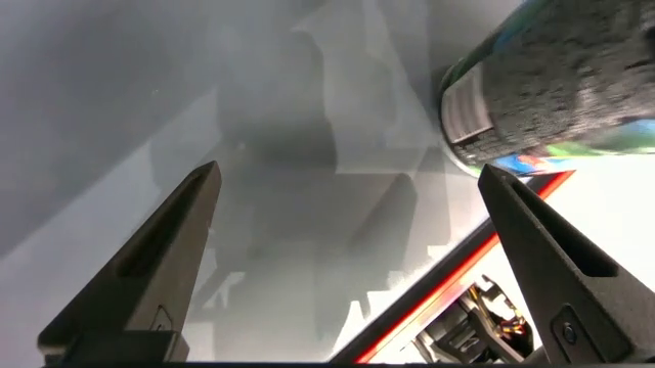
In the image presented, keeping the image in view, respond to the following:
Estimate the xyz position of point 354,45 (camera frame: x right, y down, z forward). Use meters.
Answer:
(0.013, -0.072, 0.166)

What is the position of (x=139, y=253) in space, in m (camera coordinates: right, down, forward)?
(-0.047, 0.016, 0.084)

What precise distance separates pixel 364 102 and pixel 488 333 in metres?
0.90

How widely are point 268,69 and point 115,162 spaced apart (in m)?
0.09

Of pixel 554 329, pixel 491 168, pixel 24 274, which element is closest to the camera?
pixel 554 329

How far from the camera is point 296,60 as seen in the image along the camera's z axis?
0.541 ft

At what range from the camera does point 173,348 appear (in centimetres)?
6.3

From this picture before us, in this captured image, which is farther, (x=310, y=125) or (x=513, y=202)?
(x=310, y=125)

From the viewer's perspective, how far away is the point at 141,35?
0.16m

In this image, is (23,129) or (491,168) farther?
(23,129)

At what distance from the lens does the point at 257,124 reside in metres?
0.16

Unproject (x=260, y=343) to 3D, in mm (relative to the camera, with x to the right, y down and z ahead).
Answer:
(-31, 71, 154)

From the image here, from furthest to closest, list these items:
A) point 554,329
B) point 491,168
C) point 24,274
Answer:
point 24,274 → point 491,168 → point 554,329

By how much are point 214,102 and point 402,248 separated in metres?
0.12

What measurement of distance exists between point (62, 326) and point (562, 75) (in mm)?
129

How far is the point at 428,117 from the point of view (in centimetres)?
16.4

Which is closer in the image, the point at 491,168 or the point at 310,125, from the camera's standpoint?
the point at 491,168

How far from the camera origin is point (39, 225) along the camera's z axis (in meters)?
0.16

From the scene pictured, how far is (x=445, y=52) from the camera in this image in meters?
0.17

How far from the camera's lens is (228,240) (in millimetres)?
158

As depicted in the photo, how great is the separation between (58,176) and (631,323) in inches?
8.38

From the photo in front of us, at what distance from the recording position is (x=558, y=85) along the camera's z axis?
3.54 inches

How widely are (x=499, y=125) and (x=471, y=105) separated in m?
0.02
